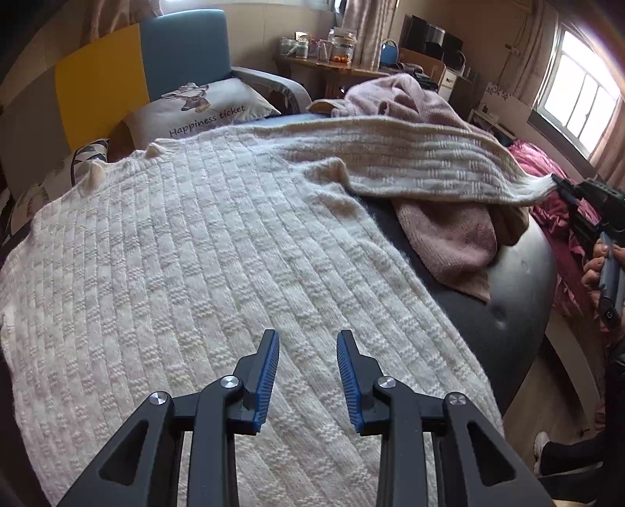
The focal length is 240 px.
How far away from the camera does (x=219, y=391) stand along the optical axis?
0.07 m

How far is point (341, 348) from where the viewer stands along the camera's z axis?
0.11 meters

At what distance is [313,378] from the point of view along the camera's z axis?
143mm

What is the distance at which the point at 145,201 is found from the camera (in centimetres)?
21.6

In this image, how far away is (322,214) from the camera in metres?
0.23

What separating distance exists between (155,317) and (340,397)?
14.2cm

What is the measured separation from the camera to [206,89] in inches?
24.94

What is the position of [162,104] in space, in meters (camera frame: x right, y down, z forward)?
(-0.511, -0.591, 0.571)

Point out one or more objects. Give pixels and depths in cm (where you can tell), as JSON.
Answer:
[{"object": "cluttered wooden table", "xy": [332, 66]}, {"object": "pink knitted garment", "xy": [449, 230], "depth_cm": 24.1}, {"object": "cream knitted sweater", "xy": [187, 265], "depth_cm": 17.9}, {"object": "printed cushion", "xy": [203, 109], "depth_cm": 61.8}, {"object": "dark grey padded seat", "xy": [515, 296]}]

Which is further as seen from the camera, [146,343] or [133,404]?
[146,343]

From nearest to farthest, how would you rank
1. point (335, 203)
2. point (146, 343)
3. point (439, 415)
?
1. point (439, 415)
2. point (146, 343)
3. point (335, 203)

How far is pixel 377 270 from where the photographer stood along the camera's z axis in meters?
0.20

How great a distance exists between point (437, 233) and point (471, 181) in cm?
9.2

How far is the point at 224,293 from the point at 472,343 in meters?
0.22

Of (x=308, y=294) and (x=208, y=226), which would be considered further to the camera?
(x=208, y=226)

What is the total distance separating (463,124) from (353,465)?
1.375 feet

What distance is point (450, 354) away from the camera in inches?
6.12

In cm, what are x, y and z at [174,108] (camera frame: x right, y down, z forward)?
(-45.3, -55.6, 57.8)
